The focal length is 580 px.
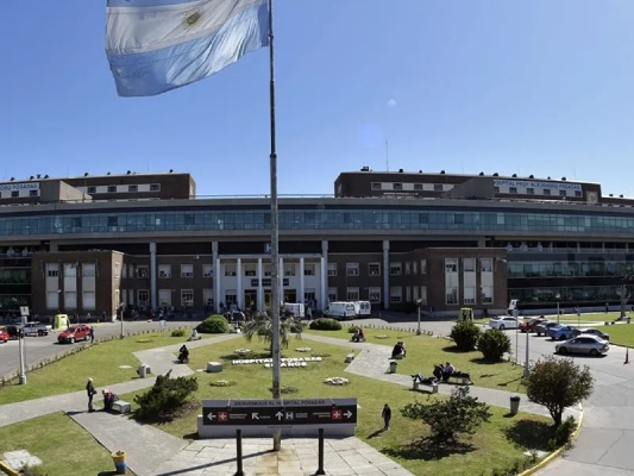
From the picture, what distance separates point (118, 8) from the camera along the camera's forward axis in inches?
669

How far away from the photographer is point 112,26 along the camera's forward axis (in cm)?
1700

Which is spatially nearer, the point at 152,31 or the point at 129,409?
the point at 152,31

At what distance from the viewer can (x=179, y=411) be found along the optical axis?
1026 inches

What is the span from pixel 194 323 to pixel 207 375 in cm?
3673

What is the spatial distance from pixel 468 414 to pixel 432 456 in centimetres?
238

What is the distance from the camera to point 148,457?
20.4 metres

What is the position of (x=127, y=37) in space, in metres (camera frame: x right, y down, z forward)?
(-5.76, -6.11, 17.18)

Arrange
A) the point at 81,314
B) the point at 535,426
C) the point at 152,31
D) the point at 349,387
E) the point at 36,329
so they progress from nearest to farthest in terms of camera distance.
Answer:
the point at 152,31
the point at 535,426
the point at 349,387
the point at 36,329
the point at 81,314

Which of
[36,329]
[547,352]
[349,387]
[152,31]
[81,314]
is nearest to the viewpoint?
[152,31]

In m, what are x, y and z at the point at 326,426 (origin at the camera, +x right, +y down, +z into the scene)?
(0.30, 6.67, 20.63)

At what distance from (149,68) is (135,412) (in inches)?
642

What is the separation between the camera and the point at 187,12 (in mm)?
17670

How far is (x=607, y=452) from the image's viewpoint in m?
22.0

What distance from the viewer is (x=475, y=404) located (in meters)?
23.2

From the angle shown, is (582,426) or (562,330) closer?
(582,426)

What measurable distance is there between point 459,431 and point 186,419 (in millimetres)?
11496

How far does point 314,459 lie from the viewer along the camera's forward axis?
2031 cm

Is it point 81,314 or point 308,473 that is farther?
point 81,314

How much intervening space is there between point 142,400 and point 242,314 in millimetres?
47210

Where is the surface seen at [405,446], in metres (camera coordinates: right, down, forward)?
(3.22, 7.75, 21.95)

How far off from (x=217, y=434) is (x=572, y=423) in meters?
13.8

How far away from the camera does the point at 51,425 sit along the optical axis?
2405 cm
